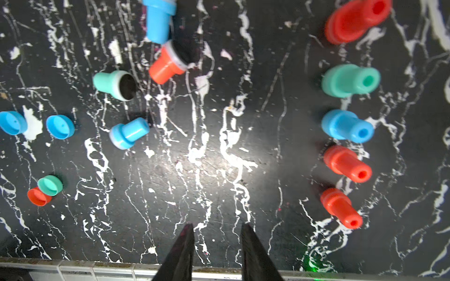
<question>How much up or down, in gripper terms, separates the jaws' aim from the blue cap at (60, 125), in inches? Leave out the unit. Count down as positive.</question>
<answer>-0.9</answer>
<question>The blue cap at (60, 125) sideways from the fingers: how far, in inches? Leave out the unit. Count right as positive.</question>
<answer>-7.5</answer>
<question>how much further forward from the gripper tips to the blue cap at (60, 125)
(in inches) Leave out the unit.</question>
<answer>4.4</answer>
